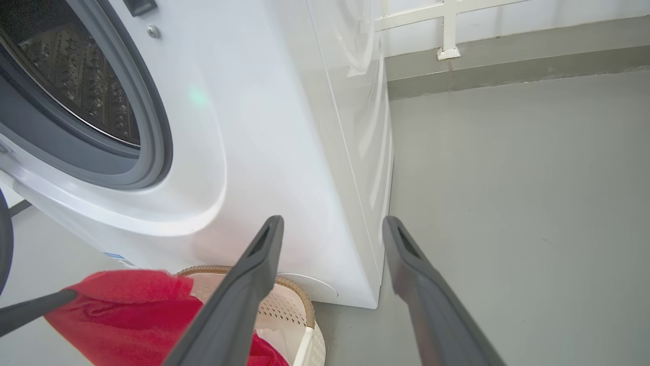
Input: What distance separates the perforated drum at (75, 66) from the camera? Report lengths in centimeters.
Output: 44.2 centimeters.
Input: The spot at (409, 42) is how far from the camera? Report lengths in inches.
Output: 41.2 inches.
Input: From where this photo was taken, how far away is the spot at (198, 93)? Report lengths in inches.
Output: 7.6 inches.
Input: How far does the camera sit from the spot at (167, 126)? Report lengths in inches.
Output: 9.4 inches.
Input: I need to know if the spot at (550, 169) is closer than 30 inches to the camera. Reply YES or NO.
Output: YES.
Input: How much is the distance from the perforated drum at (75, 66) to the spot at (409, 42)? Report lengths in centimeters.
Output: 111.7 centimeters.
